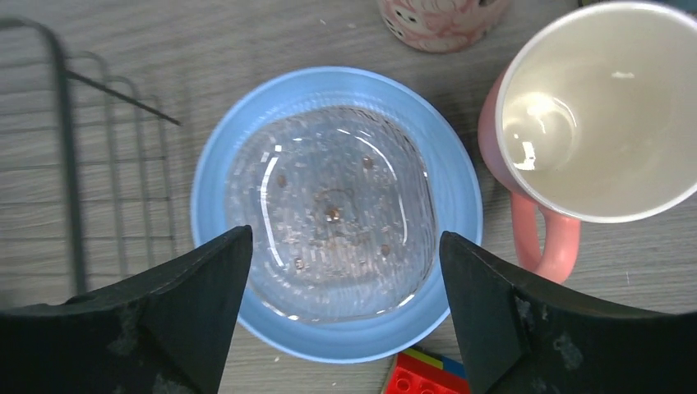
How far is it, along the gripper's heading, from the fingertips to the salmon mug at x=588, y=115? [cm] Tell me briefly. Around 8.8 cm forward.
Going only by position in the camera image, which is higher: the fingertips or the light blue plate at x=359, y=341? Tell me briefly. The fingertips are higher in the camera image.
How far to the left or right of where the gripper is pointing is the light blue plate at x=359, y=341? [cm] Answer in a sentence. It comes to 0.9 cm to the right.
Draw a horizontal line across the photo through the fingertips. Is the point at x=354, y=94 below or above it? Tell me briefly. The point at x=354, y=94 appears above the fingertips in the photo.
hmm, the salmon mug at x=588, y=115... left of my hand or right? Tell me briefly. Right, I think.
